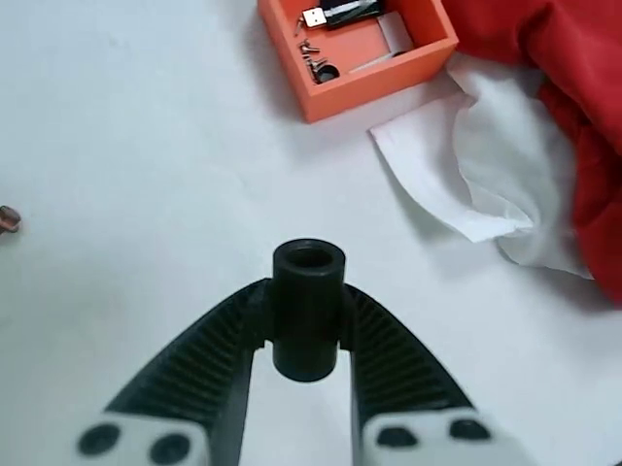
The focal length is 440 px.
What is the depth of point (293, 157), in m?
0.306
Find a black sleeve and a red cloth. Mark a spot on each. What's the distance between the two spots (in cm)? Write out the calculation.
Black sleeve: at (308, 340), depth ~ 13.2 cm
Red cloth: at (554, 97), depth ~ 25.0 cm
Difference across the image ~ 17.5 cm
Depth difference = 25.0 - 13.2 = 11.8 cm
Straight-line distance = sqrt(difference across the image**2 + depth difference**2) = sqrt(17.5**2 + 11.8**2) = 21.1 cm
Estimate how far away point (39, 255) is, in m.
0.292
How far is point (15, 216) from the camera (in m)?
0.288
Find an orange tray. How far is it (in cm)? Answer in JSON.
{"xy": [389, 73], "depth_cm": 27.3}
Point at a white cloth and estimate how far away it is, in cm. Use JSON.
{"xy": [476, 175], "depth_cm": 28.4}
